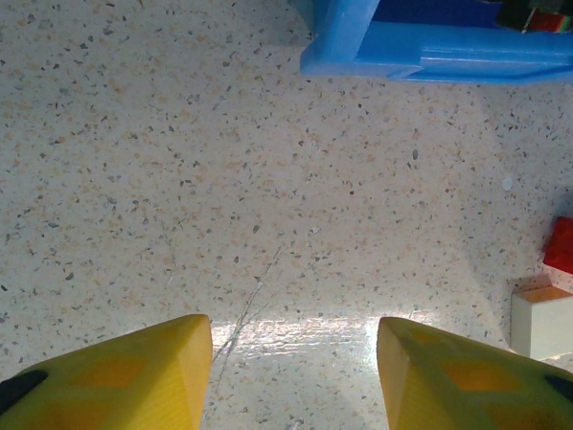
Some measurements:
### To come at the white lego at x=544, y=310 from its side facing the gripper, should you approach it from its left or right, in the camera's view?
left

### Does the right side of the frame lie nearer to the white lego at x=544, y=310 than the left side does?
yes

